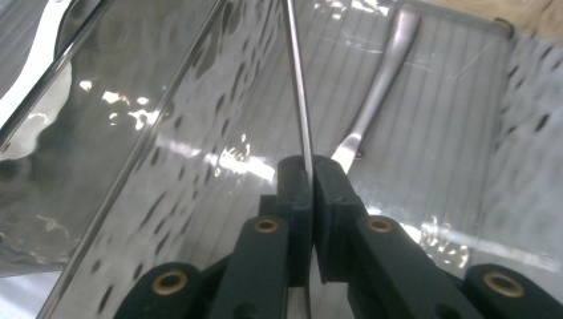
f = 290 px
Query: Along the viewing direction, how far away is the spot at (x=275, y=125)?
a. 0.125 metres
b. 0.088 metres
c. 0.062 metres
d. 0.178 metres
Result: d
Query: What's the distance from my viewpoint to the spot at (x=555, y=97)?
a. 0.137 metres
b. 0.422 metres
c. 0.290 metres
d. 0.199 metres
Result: a
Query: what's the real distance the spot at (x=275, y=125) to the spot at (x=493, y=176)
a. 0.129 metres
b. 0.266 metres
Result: a
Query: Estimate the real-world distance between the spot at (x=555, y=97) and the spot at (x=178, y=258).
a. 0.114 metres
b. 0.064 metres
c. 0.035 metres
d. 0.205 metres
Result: d
